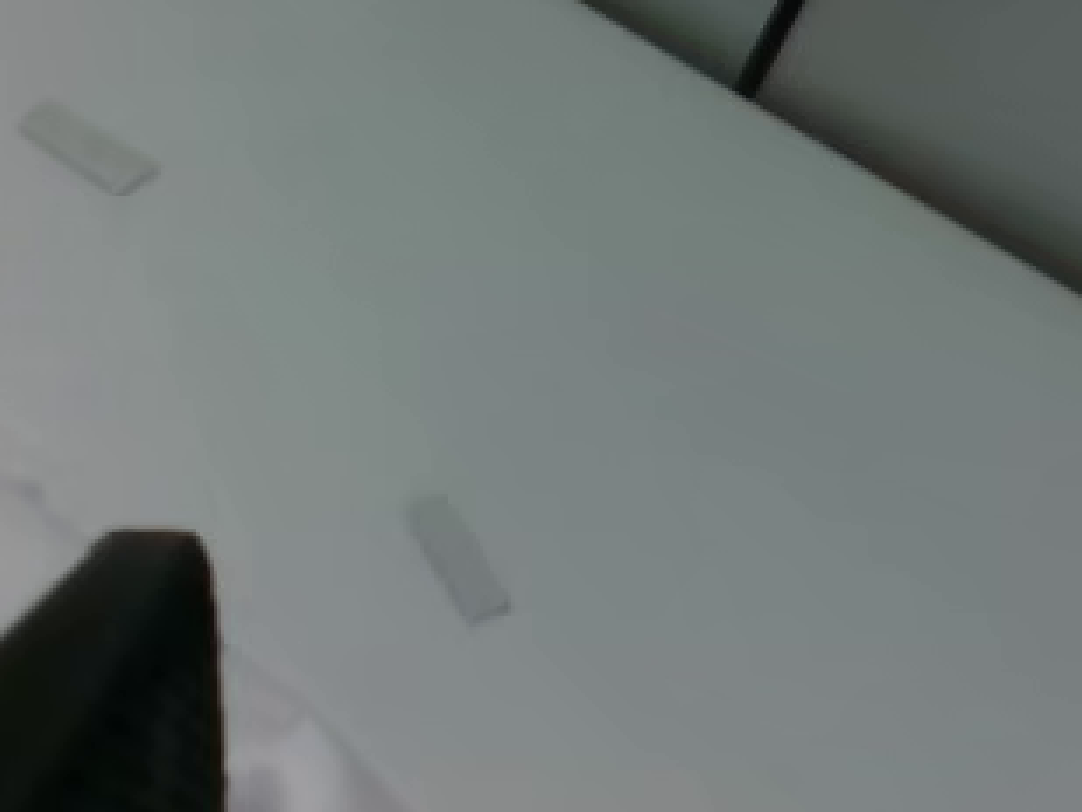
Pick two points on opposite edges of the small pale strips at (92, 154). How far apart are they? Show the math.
Actual size ≈ 3.2 cm
Endpoints: (26, 114), (143, 185)
Size in the image = √((143 − 26)² + (185 − 114)²) = 137 px
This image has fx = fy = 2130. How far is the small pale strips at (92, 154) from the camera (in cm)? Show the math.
Distance = focal length × actual size / size in the image = 2130 × 3.2 / 137 = 49.8 cm
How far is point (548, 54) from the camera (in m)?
0.573
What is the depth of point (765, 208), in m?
0.564
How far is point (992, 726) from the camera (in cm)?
49.2
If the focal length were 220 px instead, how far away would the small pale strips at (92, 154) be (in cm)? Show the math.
Distance = focal length × actual size / size in the image = 220 × 3.2 / 137 = 5.1 cm
